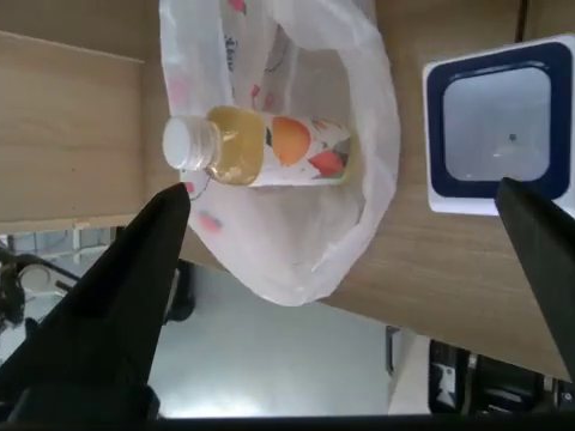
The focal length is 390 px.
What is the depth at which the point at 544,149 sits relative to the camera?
215mm

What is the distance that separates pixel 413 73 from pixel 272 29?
0.522 feet

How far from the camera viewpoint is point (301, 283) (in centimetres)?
35.3

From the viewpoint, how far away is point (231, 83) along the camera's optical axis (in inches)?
15.50

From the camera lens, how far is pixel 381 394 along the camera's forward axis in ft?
4.112

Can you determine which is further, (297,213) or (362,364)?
(362,364)

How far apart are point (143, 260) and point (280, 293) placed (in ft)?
0.909

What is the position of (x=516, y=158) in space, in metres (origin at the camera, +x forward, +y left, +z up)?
(0.221, -0.135, 0.034)

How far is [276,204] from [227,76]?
13.9cm

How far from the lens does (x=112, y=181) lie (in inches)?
27.50

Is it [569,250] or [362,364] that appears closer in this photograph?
[569,250]

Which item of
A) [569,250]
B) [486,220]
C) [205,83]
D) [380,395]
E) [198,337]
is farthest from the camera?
[198,337]

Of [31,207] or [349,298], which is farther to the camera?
[31,207]

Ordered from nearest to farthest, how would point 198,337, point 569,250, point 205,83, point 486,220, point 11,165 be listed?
point 569,250, point 486,220, point 205,83, point 11,165, point 198,337

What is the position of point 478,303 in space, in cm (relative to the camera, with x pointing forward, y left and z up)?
(29.5, -14.9, -6.8)

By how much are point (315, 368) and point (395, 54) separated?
1.310m

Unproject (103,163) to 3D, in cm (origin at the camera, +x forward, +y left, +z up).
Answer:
(68.3, 31.1, 8.9)

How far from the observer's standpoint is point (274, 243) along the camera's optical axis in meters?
0.405

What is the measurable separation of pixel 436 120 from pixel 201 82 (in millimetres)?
219

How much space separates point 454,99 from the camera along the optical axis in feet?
0.786

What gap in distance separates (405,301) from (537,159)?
167 millimetres

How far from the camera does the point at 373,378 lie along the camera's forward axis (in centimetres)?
126.4

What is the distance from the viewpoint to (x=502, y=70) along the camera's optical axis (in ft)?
0.729
